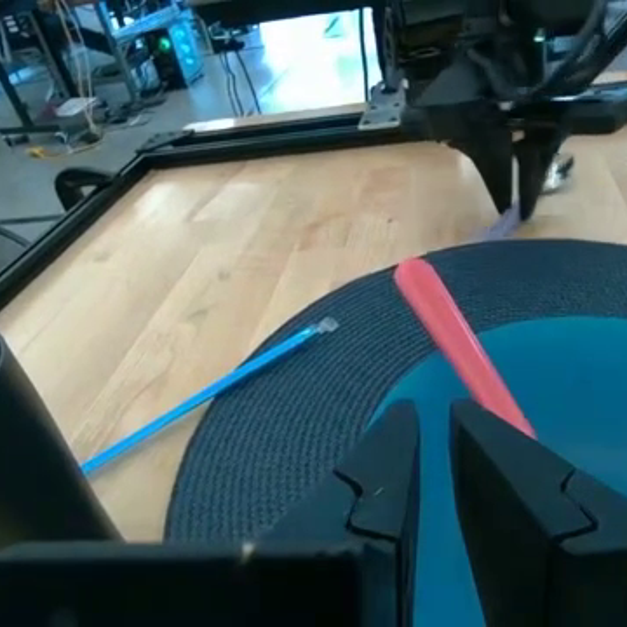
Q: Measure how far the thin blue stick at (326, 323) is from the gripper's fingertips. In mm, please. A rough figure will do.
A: about 281 mm
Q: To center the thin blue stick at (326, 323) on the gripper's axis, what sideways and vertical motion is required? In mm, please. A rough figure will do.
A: 45 mm left and 79 mm down
